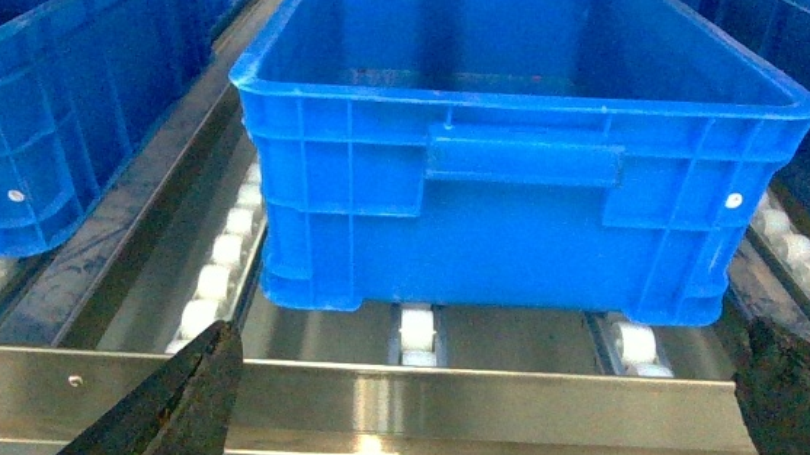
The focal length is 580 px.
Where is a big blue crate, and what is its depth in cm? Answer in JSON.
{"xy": [490, 124], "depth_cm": 31.1}
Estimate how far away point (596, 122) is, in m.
0.312
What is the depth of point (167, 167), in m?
0.509
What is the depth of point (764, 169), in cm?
33.7
